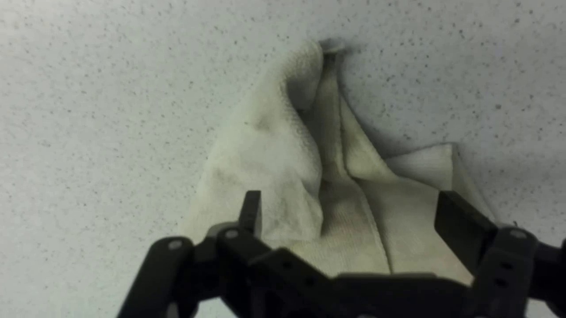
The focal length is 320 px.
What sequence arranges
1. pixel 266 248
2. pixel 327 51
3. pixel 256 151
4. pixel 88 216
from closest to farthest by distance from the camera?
pixel 266 248
pixel 327 51
pixel 256 151
pixel 88 216

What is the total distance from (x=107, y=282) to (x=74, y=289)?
39 millimetres

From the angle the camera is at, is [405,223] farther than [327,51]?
Yes

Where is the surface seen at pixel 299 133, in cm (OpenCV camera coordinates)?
(0.7, -1.3, 16.1)

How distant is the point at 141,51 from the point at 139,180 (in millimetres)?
91

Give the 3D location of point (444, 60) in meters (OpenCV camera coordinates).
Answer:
(0.085, -0.053, 0.172)

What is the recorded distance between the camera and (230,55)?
187mm

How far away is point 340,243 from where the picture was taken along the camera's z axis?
0.701 feet

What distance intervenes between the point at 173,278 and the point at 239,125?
10.7 cm

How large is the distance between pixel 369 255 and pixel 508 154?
10.3 cm

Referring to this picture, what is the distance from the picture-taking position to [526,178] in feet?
0.64

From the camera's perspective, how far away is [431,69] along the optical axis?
0.17 m

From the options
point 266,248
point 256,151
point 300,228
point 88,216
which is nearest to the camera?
point 266,248

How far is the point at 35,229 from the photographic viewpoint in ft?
0.89

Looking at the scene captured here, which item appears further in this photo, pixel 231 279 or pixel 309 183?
pixel 309 183

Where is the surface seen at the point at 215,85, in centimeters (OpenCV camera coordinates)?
(-4.2, -4.5, 19.6)

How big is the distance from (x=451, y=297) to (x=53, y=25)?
0.24 meters

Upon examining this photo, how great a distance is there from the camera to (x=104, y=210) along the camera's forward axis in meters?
0.25

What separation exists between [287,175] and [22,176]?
0.21 metres

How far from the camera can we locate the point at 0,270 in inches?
11.79

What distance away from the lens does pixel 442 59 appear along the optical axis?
6.77 inches

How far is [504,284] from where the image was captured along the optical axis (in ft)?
0.28

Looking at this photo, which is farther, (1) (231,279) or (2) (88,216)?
(2) (88,216)
